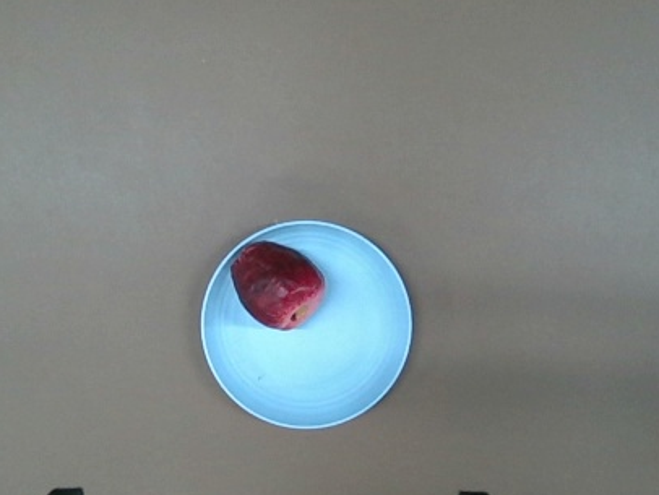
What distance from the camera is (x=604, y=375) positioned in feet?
2.06

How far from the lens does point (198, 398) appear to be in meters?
0.61

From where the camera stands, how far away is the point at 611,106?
618 millimetres

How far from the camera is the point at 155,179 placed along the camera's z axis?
60.5 cm

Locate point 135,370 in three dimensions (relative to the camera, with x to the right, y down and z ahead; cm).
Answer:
(-19.3, 12.3, 61.2)

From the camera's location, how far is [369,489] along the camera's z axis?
2.051ft

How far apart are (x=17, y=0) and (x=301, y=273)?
0.37 m

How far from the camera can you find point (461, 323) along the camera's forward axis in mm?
622

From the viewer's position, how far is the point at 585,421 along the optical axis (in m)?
0.63

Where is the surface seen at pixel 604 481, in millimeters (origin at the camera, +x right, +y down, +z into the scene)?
(281, 239, 634)

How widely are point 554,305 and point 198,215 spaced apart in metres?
0.36

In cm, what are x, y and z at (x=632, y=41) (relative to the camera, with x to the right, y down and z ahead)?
(28.7, -19.5, 61.7)

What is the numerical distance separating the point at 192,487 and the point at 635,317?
18.74 inches

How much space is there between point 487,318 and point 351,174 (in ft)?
0.64

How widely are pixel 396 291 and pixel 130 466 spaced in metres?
0.32

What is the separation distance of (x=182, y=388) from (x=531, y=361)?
13.73 inches

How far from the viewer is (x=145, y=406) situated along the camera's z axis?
2.015 ft

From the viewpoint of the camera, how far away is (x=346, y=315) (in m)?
0.61
